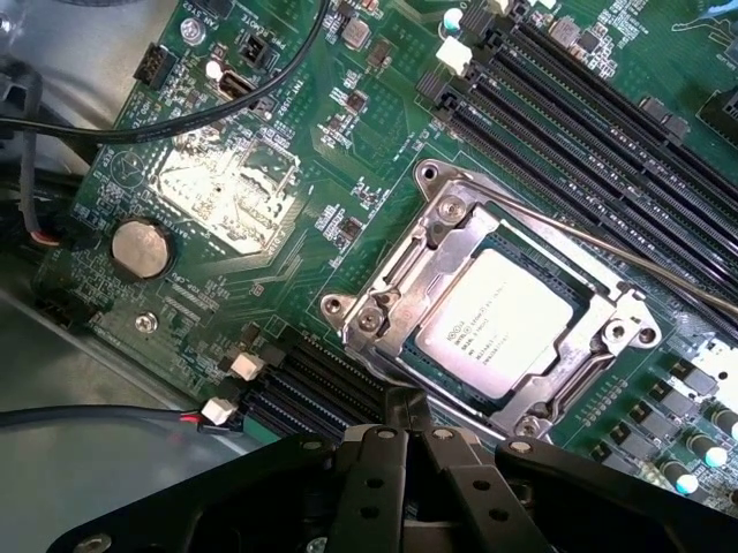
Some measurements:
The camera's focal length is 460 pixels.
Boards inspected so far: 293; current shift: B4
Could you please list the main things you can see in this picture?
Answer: I can see a green circuit board with a processor in a metal frame, black memory slots, a round coin battery, some cables and a black gripper.
The chip at <496, 332>: less than 20cm from camera?
Answer: Yes
How much distance separates the camera from the spot at <163, 233>, in centimetres?
Answer: ~15.4cm
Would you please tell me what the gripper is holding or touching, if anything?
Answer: The gripper's jaws look closed together, and it doesn't appear to be holding anything.
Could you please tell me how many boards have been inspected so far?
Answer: 293 boards
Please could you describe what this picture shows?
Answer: It shows a black robotic gripper over a green computer motherboard, with a processor seated in a metal socket frame and cables running across the left side.
